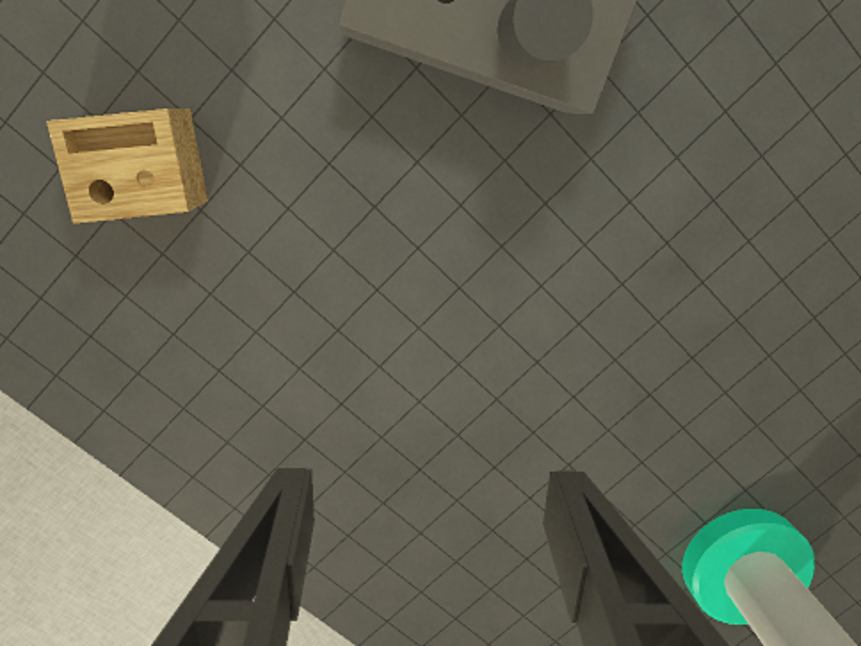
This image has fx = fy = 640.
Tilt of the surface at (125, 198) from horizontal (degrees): 0
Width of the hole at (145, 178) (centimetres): 1
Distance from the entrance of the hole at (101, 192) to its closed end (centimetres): 2
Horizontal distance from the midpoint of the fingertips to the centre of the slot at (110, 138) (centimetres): 15
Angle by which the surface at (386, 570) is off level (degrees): 0
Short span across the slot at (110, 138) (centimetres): 1
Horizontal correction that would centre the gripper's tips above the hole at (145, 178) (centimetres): 14
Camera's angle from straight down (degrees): 19
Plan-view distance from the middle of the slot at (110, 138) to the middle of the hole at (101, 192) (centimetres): 3
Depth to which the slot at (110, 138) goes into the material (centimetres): 1
